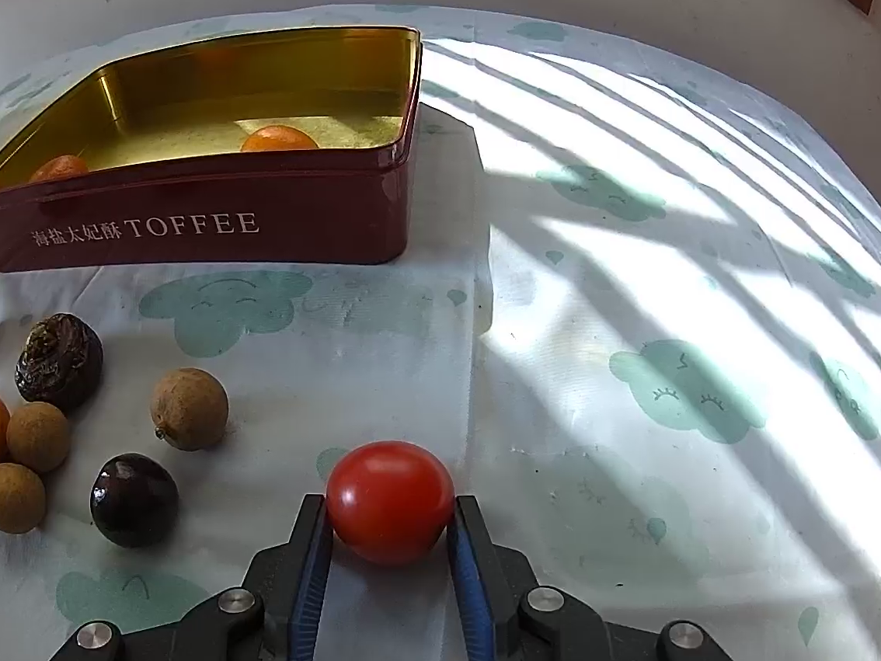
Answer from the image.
(1) If this photo were flipped vertically, top to bottom, would the small round red tomato at (388, 492) be on the left or right side of the dark glossy fruit at (134, 499)?
Solution: Right.
(2) Drawing a vertical line through the smooth bright orange at (272, 138), how many of the dark glossy fruit at (134, 499) and the smooth bright orange at (272, 138) lie strictly to its left in the picture: none or one?
Solution: One.
(3) Which would a lidar pulse from the camera bounce back from sooner: the small round red tomato at (388, 492) or the smooth bright orange at (272, 138)?
Solution: The small round red tomato.
(4) First claim: the small round red tomato at (388, 492) is closer to the camera than the smooth bright orange at (272, 138). Second claim: the smooth bright orange at (272, 138) is closer to the camera than the small round red tomato at (388, 492). Which should be accepted, the first claim or the second claim?
Solution: The first claim.
